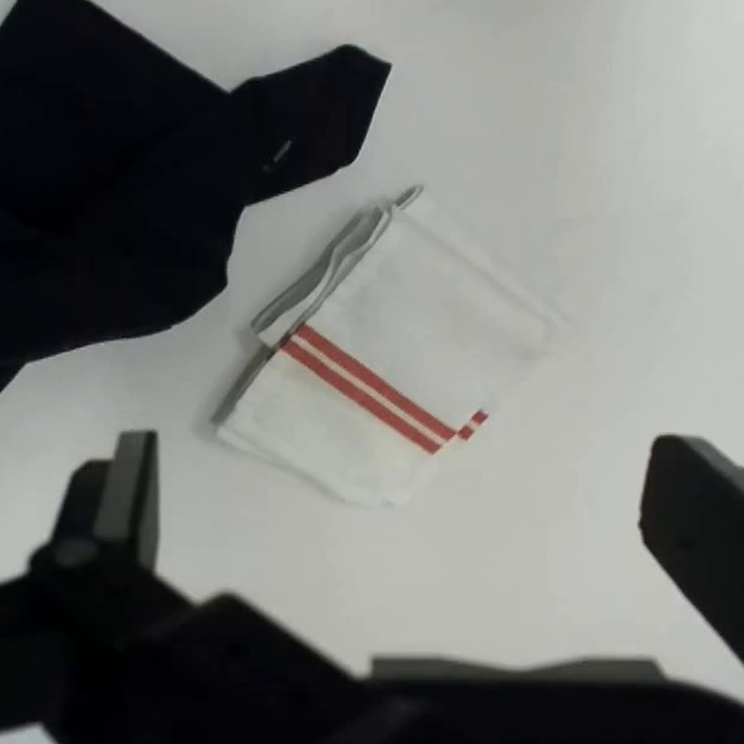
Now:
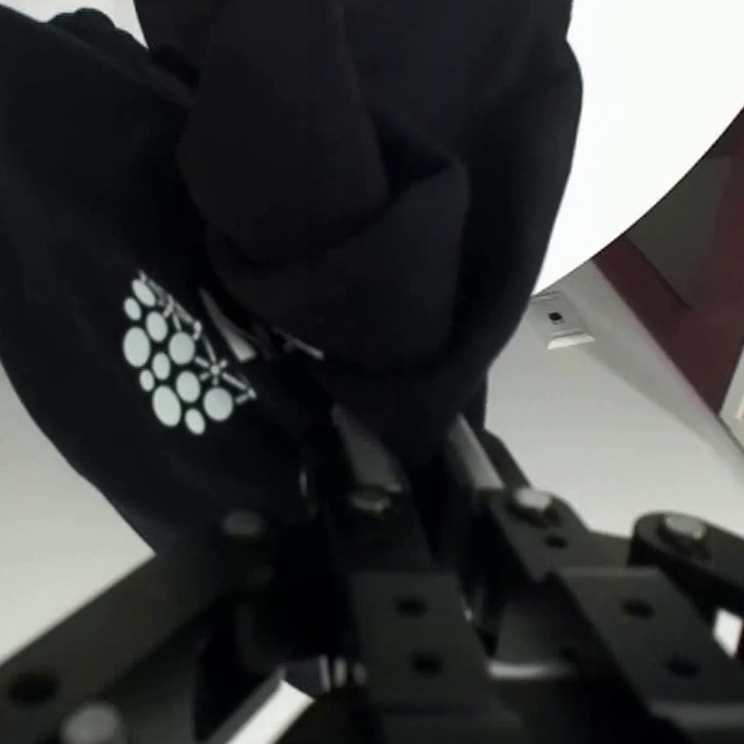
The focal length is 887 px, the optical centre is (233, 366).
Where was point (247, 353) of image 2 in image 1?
moved
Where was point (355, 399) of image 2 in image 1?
moved
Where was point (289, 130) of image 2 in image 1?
moved
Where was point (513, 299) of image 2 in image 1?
moved
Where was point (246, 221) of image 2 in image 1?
moved
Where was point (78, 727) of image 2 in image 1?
on the gripper
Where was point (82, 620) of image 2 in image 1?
on the gripper
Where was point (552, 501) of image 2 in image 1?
on the gripper
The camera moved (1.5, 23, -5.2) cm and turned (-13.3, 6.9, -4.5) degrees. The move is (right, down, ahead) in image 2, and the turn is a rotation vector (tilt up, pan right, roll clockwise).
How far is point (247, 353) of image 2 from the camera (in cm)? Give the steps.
Same point in image 1: it moved, so can't triangulate
Estimated depth: about 16.8 cm
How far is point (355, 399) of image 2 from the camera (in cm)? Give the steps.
Same point in image 1: it moved, so can't triangulate
Estimated depth: about 15.8 cm
